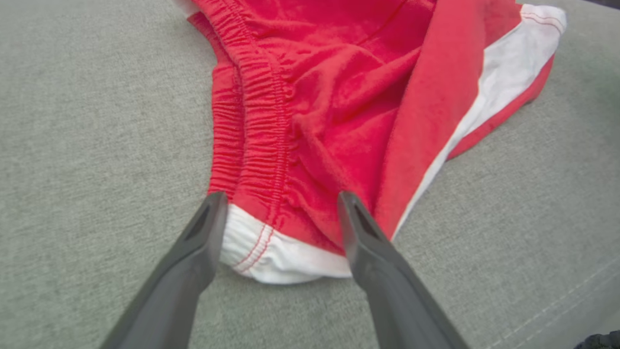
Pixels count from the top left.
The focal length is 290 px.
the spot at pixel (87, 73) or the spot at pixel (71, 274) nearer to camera spot at pixel (71, 274)
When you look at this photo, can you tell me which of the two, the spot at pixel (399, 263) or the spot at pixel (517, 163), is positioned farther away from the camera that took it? spot at pixel (517, 163)
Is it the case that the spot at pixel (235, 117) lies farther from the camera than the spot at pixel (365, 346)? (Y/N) Y
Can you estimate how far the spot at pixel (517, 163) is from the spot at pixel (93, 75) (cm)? 25
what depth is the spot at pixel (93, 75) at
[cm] 16
